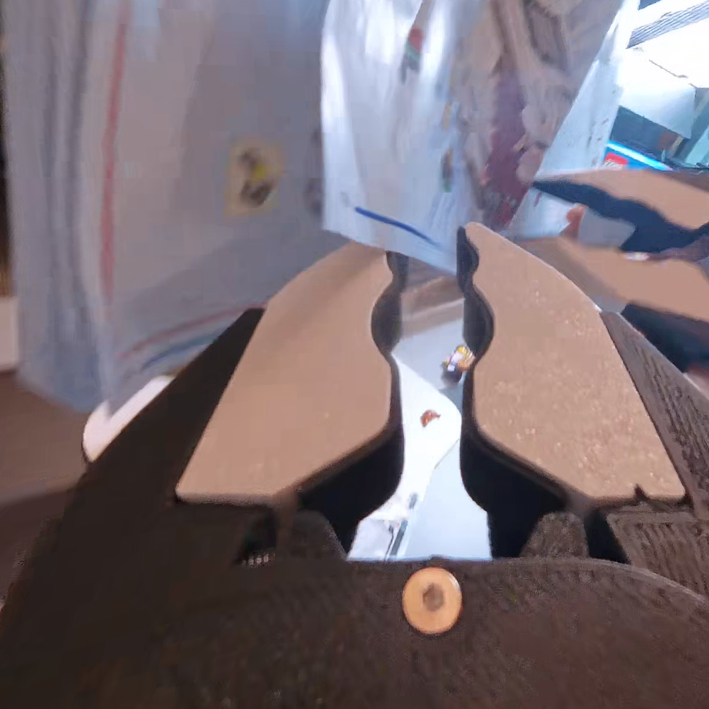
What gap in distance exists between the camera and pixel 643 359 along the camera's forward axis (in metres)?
0.08

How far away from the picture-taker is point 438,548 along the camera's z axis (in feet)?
1.09

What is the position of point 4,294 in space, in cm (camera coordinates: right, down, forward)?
(-84.9, -17.0, 138.2)

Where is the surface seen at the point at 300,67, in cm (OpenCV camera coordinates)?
(-1.5, -7.9, 12.8)

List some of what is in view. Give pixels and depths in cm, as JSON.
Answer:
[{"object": "open booklet", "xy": [457, 30], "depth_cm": 14.7}]

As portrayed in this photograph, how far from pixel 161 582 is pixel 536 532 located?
4.3cm

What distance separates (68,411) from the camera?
12.83 inches

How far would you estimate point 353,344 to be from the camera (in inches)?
3.52

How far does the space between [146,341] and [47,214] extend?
3.7cm

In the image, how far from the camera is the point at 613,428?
70 millimetres

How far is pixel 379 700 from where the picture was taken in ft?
0.16

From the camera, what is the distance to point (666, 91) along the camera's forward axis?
555 mm

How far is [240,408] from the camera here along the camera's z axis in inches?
3.20
